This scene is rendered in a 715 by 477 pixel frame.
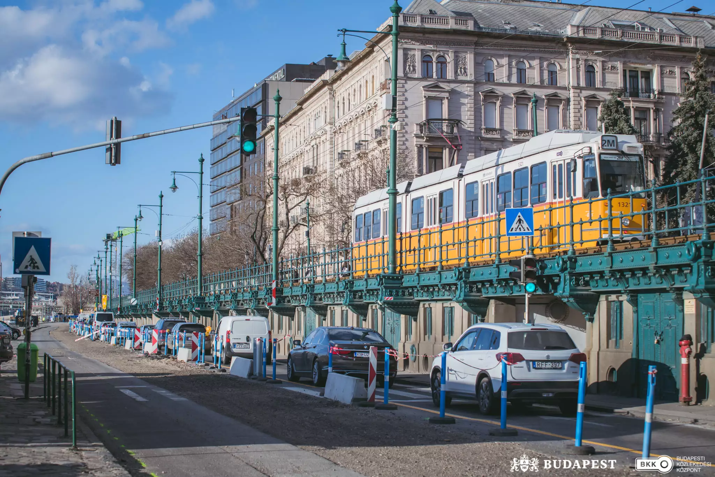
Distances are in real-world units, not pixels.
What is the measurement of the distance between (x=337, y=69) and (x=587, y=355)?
60.2m

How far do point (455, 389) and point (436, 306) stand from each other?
1121 cm

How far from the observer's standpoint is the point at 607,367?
19.2 meters

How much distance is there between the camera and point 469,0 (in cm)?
6975

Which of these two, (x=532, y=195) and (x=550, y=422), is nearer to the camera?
(x=550, y=422)

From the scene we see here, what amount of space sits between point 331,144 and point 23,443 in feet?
220

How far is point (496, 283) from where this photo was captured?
22.3m

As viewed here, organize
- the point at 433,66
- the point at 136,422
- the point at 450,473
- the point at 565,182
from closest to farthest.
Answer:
the point at 450,473 < the point at 136,422 < the point at 565,182 < the point at 433,66

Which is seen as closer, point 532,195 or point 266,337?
point 532,195

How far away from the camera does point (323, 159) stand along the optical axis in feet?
261

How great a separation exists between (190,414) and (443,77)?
5261cm

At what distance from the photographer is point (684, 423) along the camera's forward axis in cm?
1415

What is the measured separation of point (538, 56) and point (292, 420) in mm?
56821

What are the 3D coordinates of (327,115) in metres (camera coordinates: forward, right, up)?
(77.94, -2.66, 11.06)

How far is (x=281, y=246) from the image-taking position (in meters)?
58.0

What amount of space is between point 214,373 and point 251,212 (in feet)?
123

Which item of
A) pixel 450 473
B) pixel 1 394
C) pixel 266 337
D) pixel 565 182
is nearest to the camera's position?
pixel 450 473

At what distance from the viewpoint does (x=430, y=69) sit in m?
64.3

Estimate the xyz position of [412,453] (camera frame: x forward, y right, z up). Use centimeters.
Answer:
(1057, 67, -263)

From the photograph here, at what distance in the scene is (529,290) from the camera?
1959 centimetres

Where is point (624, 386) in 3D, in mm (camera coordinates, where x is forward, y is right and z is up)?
(18547, 5741, -3180)

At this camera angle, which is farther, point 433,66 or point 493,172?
point 433,66

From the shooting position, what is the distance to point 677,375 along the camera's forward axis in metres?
17.0
